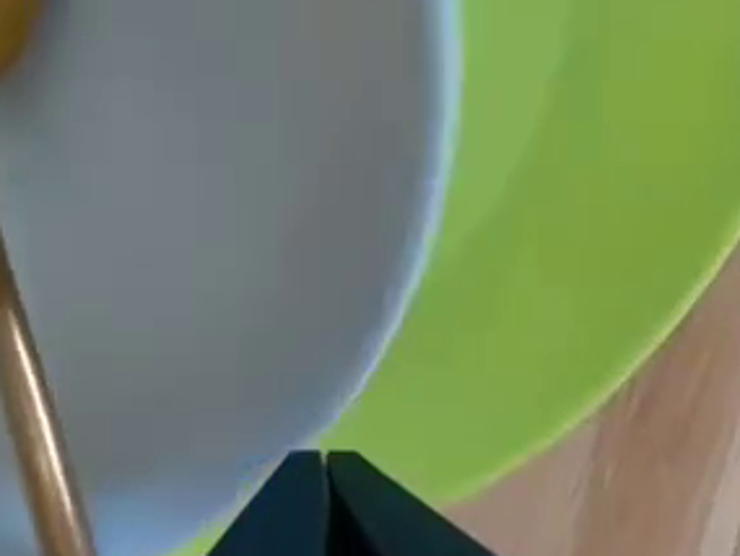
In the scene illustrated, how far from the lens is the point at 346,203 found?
0.134 m

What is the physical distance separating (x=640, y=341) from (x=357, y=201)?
0.087 metres

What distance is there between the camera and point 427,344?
0.656 feet

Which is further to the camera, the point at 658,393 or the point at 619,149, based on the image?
the point at 658,393

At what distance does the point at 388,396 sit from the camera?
0.665ft

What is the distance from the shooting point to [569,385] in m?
0.195

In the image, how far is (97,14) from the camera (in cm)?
16.5

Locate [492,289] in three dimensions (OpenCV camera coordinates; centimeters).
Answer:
(2.7, 0.3, 19.6)

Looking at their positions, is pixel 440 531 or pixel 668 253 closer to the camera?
pixel 440 531

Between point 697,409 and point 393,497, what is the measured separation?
163 mm

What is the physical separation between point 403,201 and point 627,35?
8.2cm

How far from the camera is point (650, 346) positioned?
0.189m

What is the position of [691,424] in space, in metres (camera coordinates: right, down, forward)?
(0.083, 0.039, 0.232)

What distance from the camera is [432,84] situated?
0.117 meters

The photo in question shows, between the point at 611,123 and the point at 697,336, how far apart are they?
0.065 meters

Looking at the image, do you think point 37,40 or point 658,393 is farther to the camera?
point 658,393

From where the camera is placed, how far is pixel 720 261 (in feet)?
0.606

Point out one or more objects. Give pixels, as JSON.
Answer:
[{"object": "gold spoon", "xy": [3, 367]}]
